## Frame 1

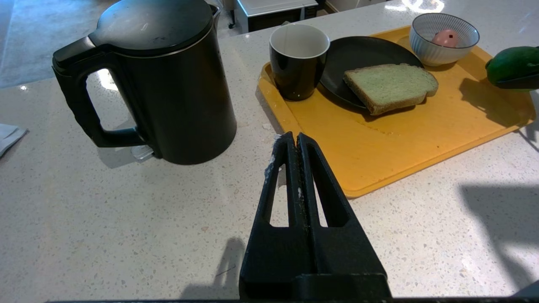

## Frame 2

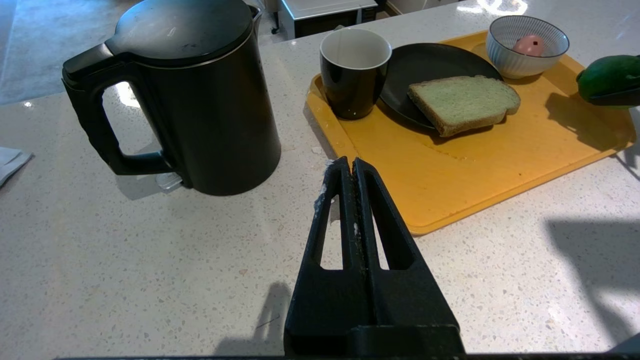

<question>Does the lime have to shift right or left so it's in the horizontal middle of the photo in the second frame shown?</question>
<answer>Left</answer>
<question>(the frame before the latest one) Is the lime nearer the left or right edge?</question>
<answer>Right</answer>
